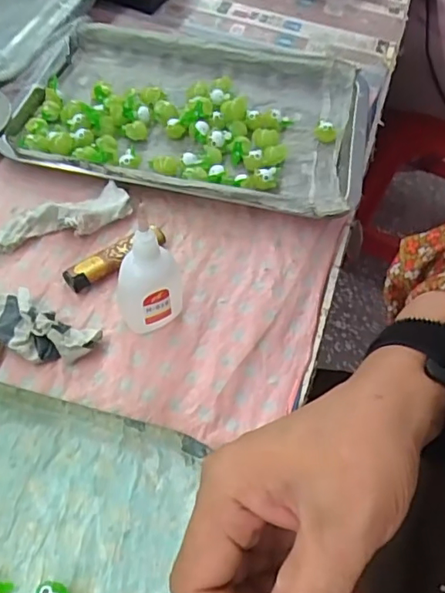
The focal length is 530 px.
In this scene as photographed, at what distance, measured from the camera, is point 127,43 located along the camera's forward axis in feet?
1.763

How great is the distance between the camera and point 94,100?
49.8cm

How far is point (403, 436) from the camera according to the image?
21.4 cm

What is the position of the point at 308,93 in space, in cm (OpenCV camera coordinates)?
(8.3, -19.7, 51.9)

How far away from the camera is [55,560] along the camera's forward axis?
0.911 ft

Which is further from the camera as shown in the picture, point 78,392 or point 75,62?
point 75,62

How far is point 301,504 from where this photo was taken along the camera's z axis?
200 millimetres

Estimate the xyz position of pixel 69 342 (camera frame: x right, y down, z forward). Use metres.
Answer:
(-0.100, 0.030, 0.342)

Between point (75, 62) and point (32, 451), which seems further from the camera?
point (75, 62)

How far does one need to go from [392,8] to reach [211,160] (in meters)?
0.371

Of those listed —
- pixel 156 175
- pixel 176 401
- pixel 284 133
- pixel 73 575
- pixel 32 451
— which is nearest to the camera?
pixel 73 575

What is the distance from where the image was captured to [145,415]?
1.101 ft

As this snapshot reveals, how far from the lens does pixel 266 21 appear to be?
0.587m

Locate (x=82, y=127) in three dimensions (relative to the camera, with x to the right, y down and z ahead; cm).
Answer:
(-12.1, -14.5, 45.5)

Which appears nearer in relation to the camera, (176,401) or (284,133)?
(176,401)

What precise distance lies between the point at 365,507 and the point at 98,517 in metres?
0.165

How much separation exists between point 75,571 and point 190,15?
55.4 centimetres

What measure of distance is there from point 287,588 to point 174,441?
12.8cm

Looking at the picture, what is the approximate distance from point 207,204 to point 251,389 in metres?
0.165

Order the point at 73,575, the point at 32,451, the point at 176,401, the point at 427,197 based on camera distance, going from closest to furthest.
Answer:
1. the point at 73,575
2. the point at 32,451
3. the point at 176,401
4. the point at 427,197

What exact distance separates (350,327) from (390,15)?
2.398ft

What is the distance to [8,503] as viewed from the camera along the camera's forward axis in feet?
0.963

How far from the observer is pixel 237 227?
0.432m
